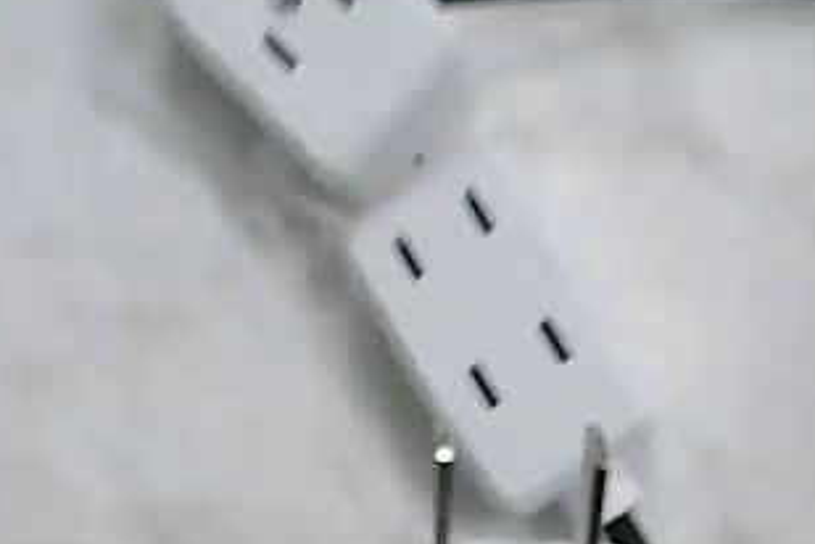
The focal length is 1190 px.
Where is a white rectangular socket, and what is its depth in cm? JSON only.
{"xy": [491, 331], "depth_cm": 17.8}
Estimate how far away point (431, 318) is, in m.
0.18
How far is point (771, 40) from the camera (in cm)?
19.0
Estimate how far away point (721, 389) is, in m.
0.19
